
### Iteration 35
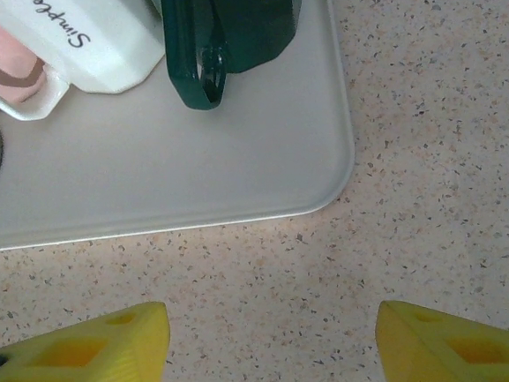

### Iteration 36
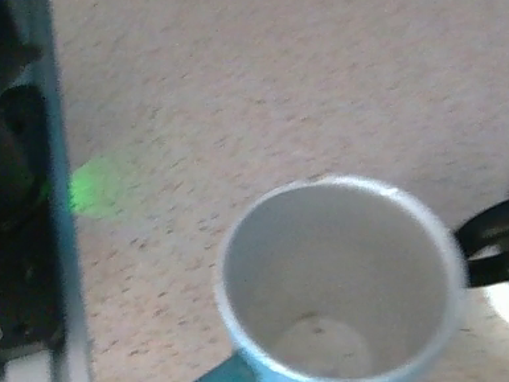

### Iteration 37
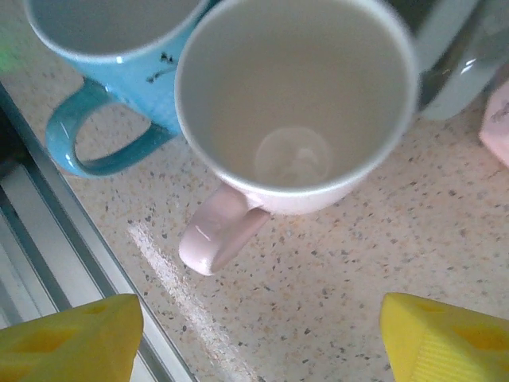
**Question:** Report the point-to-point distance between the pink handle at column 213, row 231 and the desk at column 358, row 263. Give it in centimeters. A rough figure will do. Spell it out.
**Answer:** Eleven centimetres.

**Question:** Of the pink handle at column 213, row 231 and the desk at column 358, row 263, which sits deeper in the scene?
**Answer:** The desk.

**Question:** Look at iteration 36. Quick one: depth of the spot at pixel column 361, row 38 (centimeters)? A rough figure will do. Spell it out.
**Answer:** Forty-two centimetres.

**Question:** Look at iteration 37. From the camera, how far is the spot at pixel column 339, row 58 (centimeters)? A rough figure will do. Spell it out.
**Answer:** Thirteen centimetres.

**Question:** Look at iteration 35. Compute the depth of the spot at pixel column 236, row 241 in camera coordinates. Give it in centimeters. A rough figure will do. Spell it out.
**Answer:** Twenty centimetres.

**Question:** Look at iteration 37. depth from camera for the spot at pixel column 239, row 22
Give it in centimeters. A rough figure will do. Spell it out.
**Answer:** Twelve centimetres.

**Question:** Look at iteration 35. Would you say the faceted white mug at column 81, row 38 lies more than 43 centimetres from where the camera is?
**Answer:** No.

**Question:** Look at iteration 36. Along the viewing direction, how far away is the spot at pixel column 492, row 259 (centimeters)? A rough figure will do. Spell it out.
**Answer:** Twenty-four centimetres.

